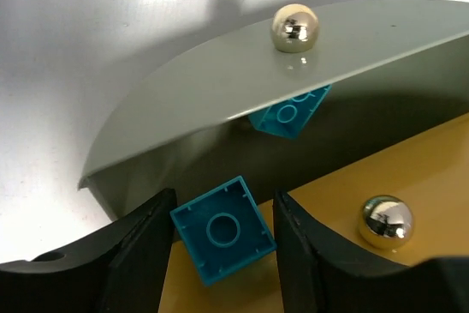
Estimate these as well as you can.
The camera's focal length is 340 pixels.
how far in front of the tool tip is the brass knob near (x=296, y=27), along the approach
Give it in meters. roughly 0.057 meters
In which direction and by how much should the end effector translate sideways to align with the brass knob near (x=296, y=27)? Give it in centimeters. right 3.3 centimeters
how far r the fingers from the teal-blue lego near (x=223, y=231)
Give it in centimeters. roughly 2.3 centimeters
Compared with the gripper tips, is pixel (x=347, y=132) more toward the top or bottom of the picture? top
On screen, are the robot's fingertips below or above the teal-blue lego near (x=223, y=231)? above
